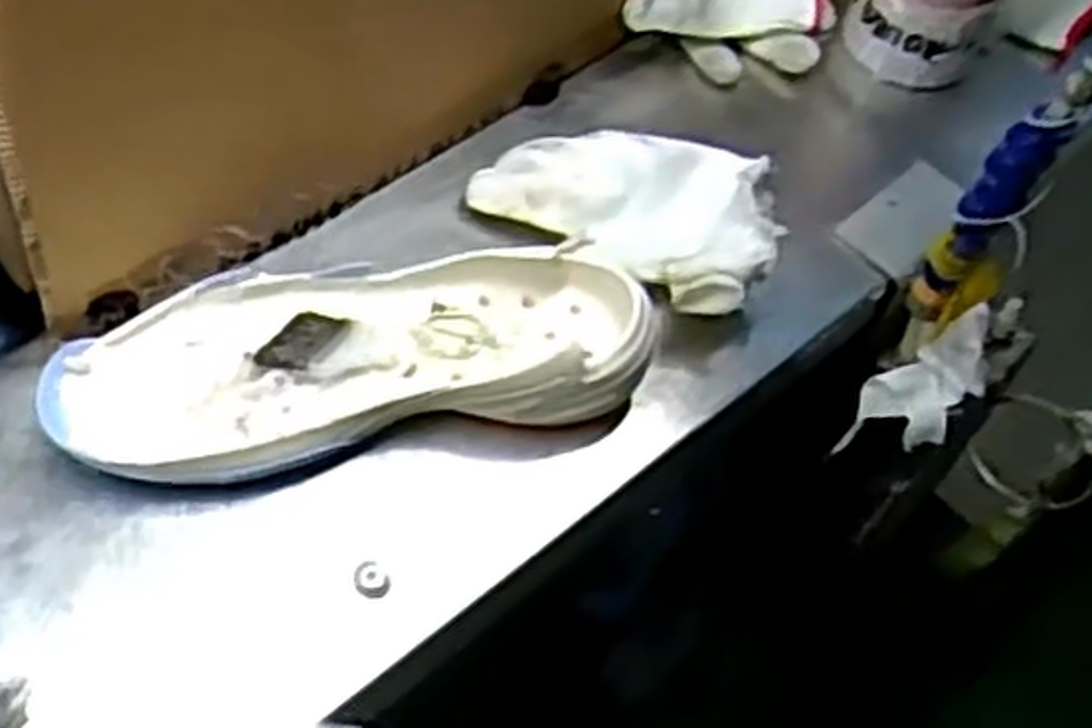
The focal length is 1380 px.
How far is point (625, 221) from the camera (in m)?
0.716
